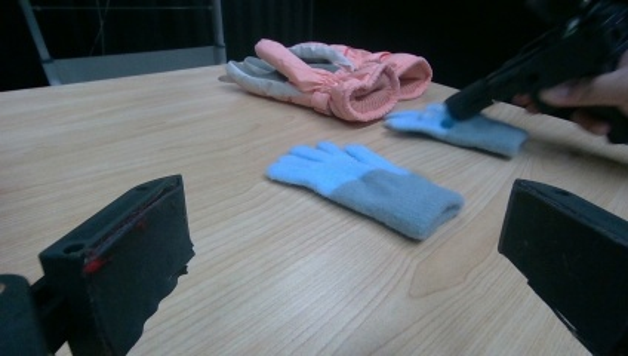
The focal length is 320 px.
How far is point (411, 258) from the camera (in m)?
0.18
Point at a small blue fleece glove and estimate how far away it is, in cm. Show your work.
Position in the image: (347, 174)
Endpoints: (291, 151), (449, 218)
Span in the image = sqrt((449 - 291)^2 + (218 - 151)^2) = 172 px
Actual span: about 12.8 cm
Distance = focal length * actual span / span in the image = 320 * 12.8 / 172 = 23.8 cm
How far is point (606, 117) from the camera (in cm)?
26.7
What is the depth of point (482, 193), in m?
0.24
